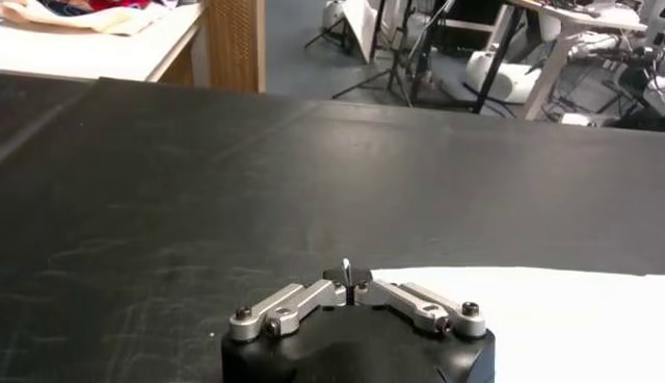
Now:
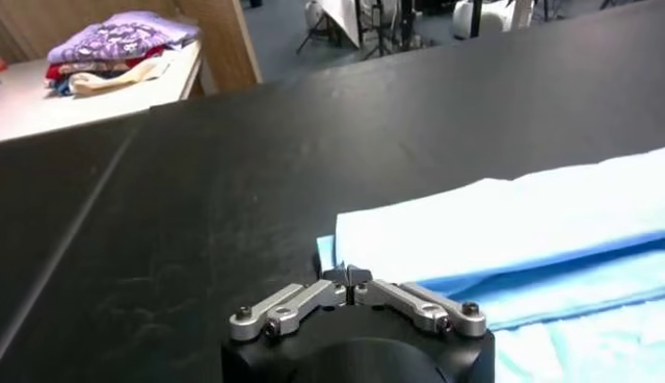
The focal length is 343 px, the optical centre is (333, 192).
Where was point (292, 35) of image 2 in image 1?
[304, 29]
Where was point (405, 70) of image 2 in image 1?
[460, 140]
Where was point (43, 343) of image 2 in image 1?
out of view
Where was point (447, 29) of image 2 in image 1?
[458, 74]
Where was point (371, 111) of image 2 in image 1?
[415, 196]
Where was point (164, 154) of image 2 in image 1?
[85, 169]
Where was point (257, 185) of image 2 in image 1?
[217, 296]
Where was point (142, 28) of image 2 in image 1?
out of view
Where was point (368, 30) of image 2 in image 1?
[382, 48]
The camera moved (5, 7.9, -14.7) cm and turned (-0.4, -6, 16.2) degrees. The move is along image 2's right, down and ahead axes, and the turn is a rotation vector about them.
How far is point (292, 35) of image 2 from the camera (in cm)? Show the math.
Match in image 1: (304, 29)
Lens distortion: small
Corrected for the turn = (304, 29) rotated by (0.4, 6, -16.2) degrees = (295, 37)
Disparity in x = 295 − 292 = 3 px, too small to triangulate
Depth ≈ 364.0 cm
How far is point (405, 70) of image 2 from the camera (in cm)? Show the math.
Match in image 1: (460, 140)
Lens distortion: small
Corrected for the turn = (460, 140) rotated by (0.4, 6, -16.2) degrees = (481, 95)
Disparity in x = 481 − 405 = 76 px
Pixels from centre = 481 − 333 = 148 px
Depth = (focal length × move right − pixels from centre × move ahead) / disparity = (343 × 5 − 148 × (-14.7)) / 76 = (1715 − (-2175.6)) / 76 = 3890.6 / 76 = 51.2 cm
